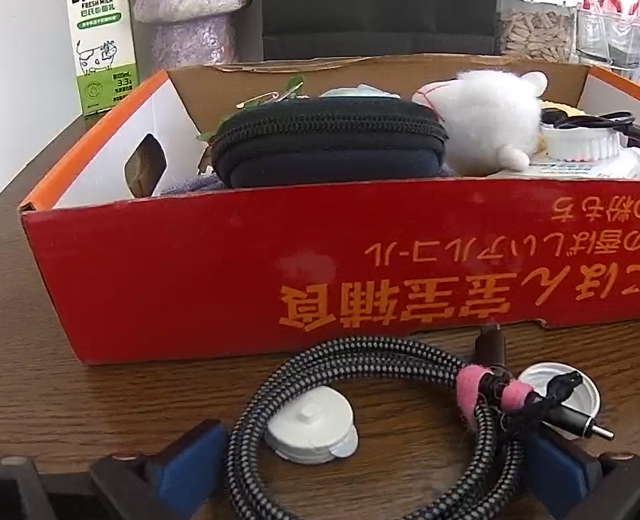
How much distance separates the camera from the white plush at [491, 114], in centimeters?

22.2

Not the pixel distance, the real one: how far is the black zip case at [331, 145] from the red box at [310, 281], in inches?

1.9

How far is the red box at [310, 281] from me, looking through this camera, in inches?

6.8

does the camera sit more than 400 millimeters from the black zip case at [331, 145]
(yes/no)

No

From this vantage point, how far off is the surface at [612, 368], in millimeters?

177

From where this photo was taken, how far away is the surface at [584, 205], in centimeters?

16.1

